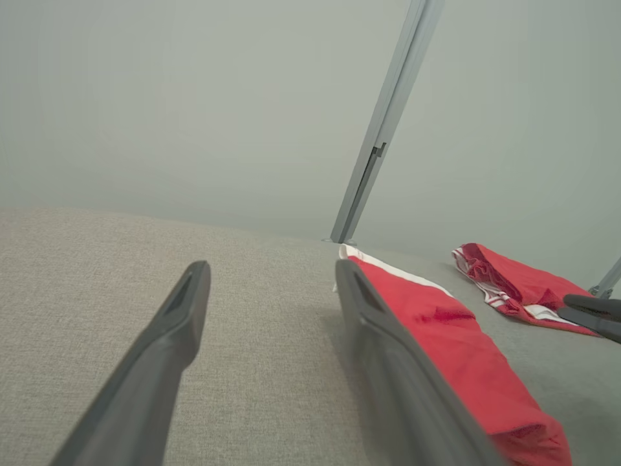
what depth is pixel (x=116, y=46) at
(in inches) approx. 22.9 in
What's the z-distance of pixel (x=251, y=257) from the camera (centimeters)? approx. 39.8 cm
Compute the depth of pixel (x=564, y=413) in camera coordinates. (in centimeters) approx. 29.7 cm
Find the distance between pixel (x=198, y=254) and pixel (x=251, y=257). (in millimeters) approx. 66 mm
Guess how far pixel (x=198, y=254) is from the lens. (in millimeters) approx. 374 mm
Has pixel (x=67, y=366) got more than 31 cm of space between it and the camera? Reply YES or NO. NO
